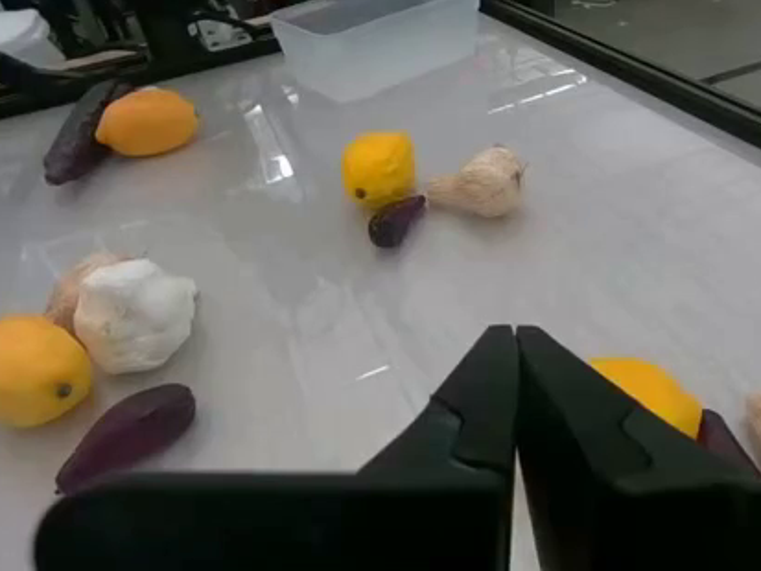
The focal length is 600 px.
1. Which way, left or right, should the view swing so the shot moves off the yellow fruit at pixel (23, 361) and onto the partly hidden eggplant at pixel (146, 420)?
A. right B. left
A.
2. I want a half-size crop that excludes the partly hidden eggplant. Which half do I discard, left or right?
A. left B. right
A.
3. Panning which way, left or right, would bring the white garlic-like bulb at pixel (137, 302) through the centre of the view before it exits?
A. right B. left
B.
